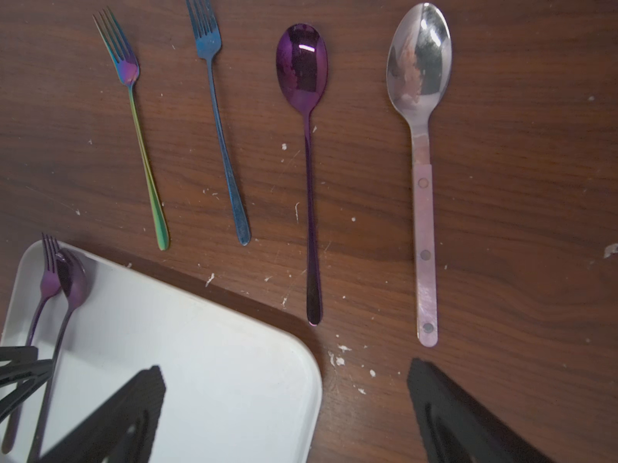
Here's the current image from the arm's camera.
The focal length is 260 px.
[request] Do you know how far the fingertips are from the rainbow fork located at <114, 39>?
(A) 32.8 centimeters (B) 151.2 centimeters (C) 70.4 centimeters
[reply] (A)
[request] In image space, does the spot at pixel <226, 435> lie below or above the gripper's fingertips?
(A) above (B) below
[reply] (B)
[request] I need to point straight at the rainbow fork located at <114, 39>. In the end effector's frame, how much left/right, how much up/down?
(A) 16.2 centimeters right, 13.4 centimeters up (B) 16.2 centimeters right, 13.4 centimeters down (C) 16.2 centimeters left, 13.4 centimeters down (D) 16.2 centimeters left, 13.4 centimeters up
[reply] (D)
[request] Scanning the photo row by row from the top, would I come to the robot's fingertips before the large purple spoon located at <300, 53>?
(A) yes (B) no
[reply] (B)
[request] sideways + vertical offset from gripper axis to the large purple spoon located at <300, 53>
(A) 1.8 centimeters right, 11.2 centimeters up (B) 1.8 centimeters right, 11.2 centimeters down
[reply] (A)
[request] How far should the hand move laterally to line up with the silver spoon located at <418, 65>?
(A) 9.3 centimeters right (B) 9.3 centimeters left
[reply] (A)
